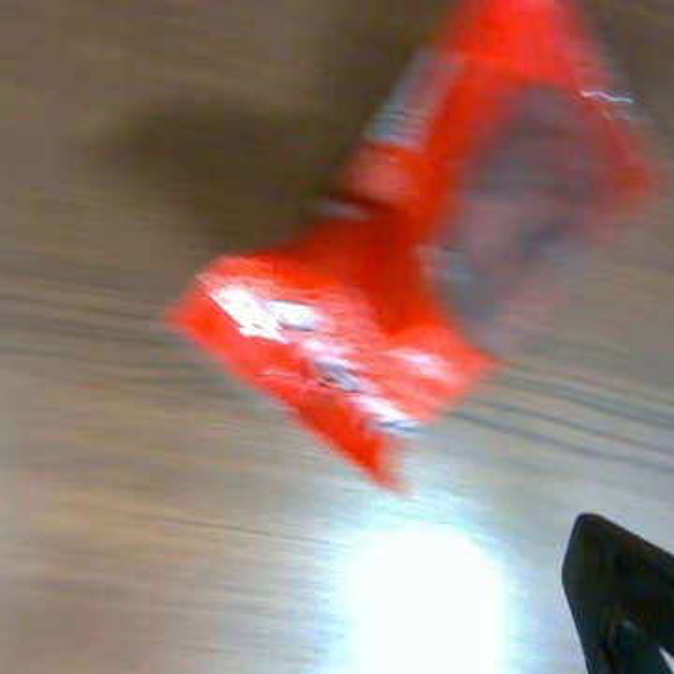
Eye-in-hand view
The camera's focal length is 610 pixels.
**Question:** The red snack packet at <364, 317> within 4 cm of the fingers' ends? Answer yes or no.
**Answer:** no

